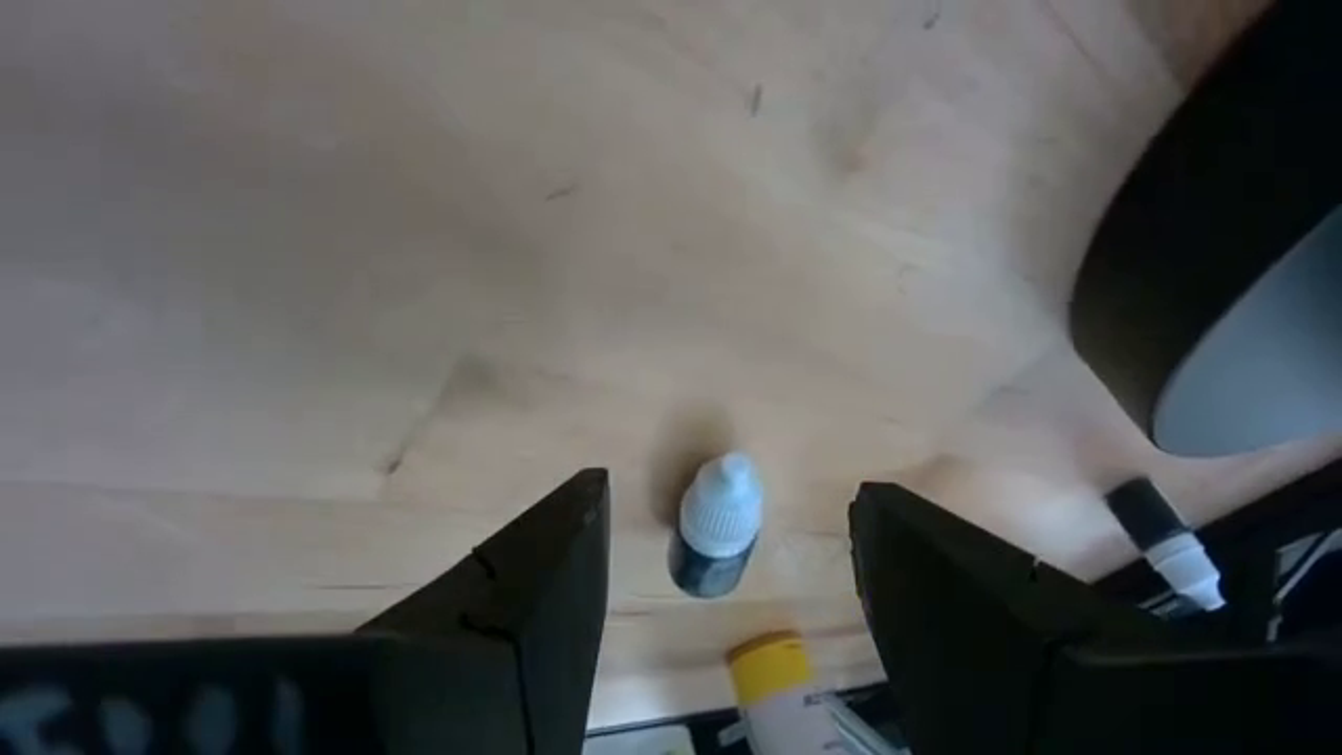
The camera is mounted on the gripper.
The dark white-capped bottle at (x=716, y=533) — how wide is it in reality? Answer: 1.8 centimetres.
